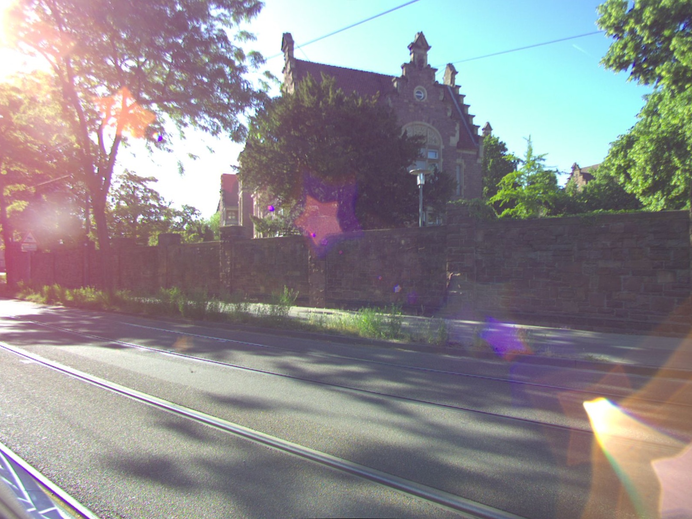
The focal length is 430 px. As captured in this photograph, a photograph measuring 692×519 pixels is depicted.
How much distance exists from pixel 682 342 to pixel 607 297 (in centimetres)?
151

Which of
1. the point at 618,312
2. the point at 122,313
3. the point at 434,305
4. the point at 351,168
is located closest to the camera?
the point at 618,312

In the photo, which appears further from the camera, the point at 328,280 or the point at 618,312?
the point at 328,280

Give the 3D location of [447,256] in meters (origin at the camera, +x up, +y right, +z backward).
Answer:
(0.07, 2.53, -10.70)

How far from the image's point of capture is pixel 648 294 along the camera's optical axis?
26.4ft

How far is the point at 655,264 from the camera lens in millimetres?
8003

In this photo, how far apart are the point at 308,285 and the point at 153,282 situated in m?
10.1

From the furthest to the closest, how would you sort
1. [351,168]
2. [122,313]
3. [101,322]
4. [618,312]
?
[351,168] → [122,313] → [101,322] → [618,312]

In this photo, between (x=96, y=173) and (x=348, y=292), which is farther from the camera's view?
(x=96, y=173)

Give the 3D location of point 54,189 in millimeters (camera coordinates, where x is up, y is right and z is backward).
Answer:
(5725, -24609, -36923)

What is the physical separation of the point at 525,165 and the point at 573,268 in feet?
125

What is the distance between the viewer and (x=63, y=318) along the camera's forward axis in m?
13.3

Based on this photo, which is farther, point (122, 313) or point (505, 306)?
point (122, 313)

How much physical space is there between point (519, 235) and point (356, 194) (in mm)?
8677

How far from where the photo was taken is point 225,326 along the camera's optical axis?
10513 millimetres

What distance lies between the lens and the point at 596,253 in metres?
8.61

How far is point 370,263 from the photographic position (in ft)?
40.1

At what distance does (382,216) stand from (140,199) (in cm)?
3403

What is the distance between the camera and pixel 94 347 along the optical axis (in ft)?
28.2

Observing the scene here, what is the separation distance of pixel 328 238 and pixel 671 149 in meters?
11.5

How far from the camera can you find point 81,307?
1624 centimetres

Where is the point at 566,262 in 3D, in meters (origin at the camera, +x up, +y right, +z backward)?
(-0.06, 4.63, -8.94)

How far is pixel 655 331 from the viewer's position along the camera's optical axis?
25.9 ft
